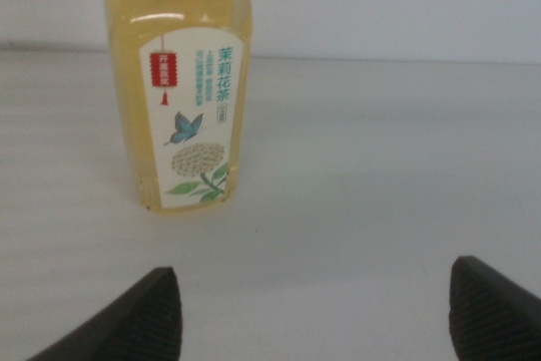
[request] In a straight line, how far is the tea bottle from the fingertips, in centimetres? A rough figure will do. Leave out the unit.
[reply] 14
